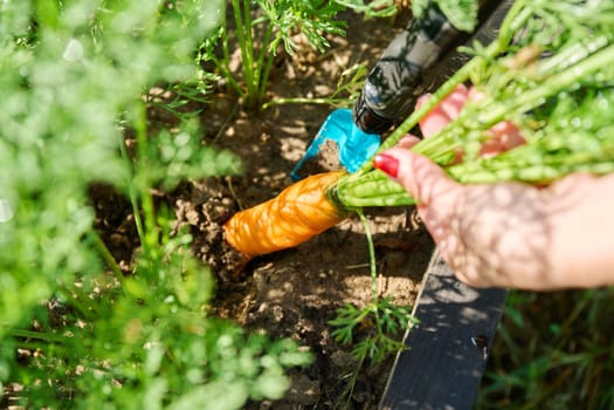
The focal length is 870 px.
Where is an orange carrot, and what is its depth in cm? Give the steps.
Position in the image: (285, 218)
Endpoints: (229, 244), (344, 173)
Span in pixels = √((344 − 229)² + (244 − 173)²) = 135 px
Real span ≈ 9.5 cm
Depth = focal length × real span / span in pixels = 870 × 9.5 / 135 = 61.2 cm
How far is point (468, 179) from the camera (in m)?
0.464
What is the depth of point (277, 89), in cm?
70.4
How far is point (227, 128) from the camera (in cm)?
68.5
